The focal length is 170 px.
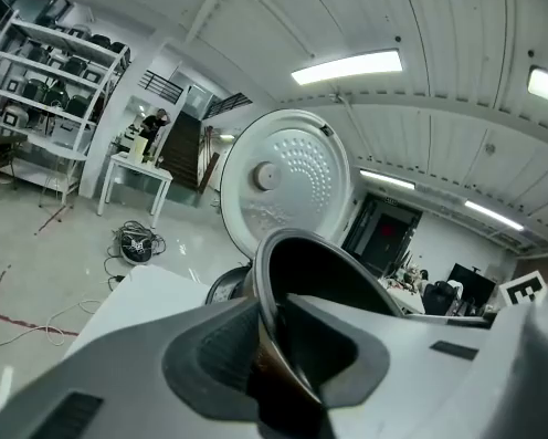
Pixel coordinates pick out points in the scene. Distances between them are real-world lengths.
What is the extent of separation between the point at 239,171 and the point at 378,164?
4.18m

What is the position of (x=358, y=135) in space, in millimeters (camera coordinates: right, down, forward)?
(1612, -1595, 2780)

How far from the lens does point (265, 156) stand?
23.2cm

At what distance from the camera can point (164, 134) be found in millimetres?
3561

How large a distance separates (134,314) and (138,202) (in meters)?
2.76

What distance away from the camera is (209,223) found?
10.787 feet

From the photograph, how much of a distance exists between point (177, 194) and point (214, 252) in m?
2.57

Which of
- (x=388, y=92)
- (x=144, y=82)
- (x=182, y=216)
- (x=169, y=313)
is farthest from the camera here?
(x=144, y=82)

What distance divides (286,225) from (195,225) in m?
2.99

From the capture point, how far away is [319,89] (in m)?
2.07

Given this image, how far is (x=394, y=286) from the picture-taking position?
172.1 cm

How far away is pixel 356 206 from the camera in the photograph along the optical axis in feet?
15.65

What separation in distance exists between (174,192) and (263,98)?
3098mm

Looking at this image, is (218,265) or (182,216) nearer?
(218,265)

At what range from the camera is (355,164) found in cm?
379.8

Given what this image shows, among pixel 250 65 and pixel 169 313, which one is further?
pixel 250 65

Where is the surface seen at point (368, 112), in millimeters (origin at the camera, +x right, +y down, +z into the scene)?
(1426, -1609, 2055)

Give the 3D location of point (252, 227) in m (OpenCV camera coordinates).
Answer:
(-0.033, 0.012, 0.254)

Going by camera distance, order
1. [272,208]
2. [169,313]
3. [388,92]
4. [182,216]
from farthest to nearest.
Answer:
1. [182,216]
2. [388,92]
3. [169,313]
4. [272,208]

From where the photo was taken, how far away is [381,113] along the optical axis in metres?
1.92

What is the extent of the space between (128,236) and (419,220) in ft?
19.41

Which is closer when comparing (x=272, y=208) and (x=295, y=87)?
(x=272, y=208)

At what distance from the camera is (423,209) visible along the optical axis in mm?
3505
